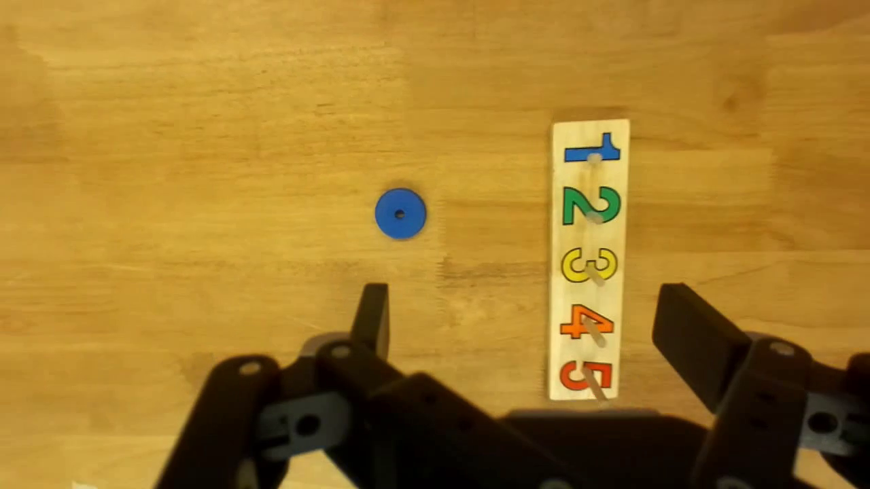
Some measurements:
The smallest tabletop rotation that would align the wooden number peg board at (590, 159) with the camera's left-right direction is 88°.
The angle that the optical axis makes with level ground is 78°.
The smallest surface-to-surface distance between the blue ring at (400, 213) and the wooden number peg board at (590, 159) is 9.4 cm.
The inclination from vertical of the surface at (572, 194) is 86°.
